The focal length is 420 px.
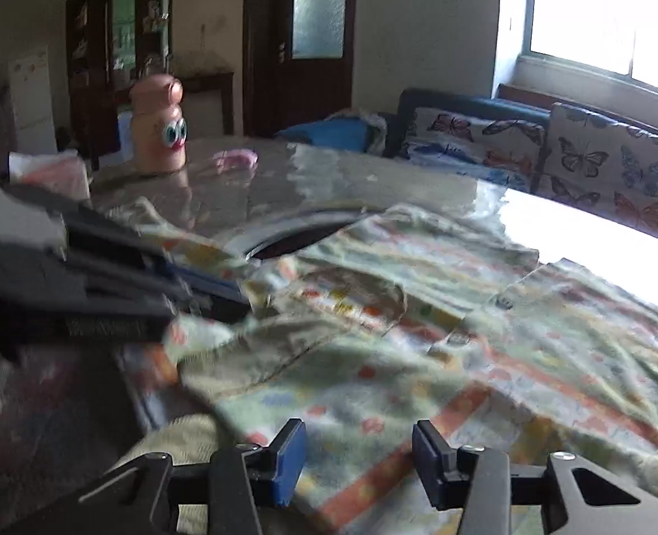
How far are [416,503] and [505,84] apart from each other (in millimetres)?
2309

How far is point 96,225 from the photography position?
0.190 m

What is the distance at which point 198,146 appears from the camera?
0.773 m

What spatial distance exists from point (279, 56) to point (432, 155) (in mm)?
1675

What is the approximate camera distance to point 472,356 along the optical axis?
23.0 cm

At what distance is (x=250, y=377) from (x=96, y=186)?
53.5 cm

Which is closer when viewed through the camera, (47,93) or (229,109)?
(229,109)

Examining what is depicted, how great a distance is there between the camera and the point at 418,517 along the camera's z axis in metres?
0.134

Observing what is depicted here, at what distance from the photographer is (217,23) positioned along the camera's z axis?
2568 mm

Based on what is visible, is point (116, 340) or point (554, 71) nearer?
point (116, 340)

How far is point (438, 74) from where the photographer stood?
1.921 meters

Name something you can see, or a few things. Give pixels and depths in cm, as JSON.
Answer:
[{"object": "shirt", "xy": [498, 333], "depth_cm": 25.5}]

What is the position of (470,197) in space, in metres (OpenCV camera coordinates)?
(0.179, -0.093, 0.508)

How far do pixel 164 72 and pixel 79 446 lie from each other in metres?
3.267

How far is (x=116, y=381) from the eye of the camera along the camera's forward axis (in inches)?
8.43

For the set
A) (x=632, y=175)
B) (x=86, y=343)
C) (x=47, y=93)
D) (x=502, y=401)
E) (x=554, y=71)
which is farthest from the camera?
(x=47, y=93)

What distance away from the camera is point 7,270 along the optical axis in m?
0.114

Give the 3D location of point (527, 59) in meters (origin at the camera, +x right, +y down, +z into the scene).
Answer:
(1.165, -1.324, 2.106)
